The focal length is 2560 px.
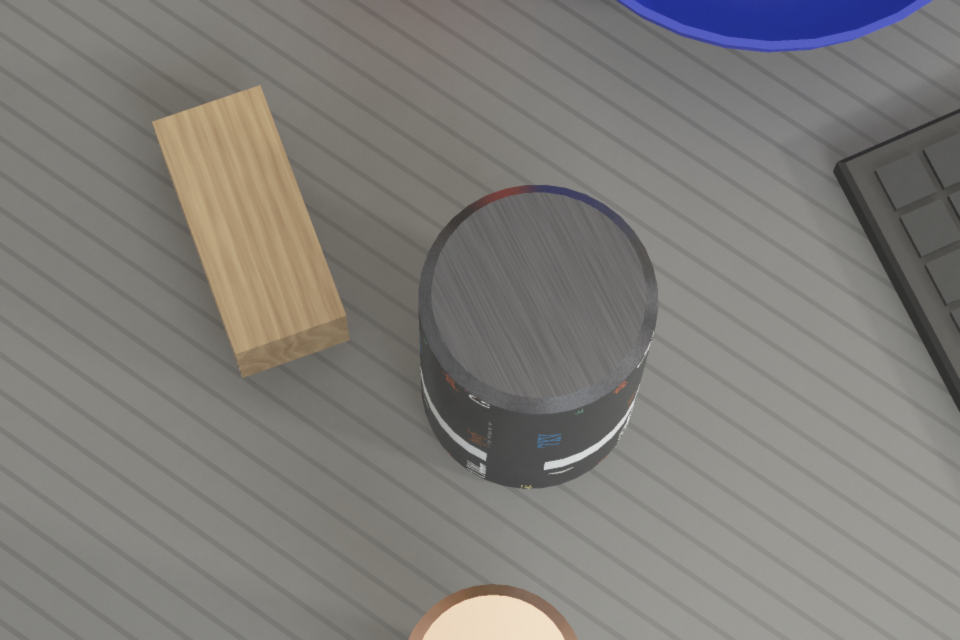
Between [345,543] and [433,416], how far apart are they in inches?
2.18

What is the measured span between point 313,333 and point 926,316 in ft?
0.693

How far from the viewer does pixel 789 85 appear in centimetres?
92.3

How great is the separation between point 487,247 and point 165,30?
7.81 inches

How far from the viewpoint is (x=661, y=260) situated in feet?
2.964

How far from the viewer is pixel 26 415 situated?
88.4 centimetres

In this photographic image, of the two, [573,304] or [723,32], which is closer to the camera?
[573,304]

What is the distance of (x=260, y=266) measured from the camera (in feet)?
2.852

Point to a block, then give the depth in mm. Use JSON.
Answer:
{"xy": [252, 231], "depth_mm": 873}

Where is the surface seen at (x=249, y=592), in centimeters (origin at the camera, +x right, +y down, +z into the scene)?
(-7.8, 9.2, 86.8)

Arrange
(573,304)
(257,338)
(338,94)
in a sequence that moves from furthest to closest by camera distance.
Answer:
1. (338,94)
2. (257,338)
3. (573,304)

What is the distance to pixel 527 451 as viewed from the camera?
2.700 feet

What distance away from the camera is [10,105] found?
3.008 ft

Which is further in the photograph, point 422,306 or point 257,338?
point 257,338

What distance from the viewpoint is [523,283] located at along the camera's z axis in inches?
30.90

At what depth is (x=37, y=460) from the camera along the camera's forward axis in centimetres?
88.0

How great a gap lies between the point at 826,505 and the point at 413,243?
0.560ft

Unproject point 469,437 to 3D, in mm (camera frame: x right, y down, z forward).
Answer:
(-3, 38, 831)
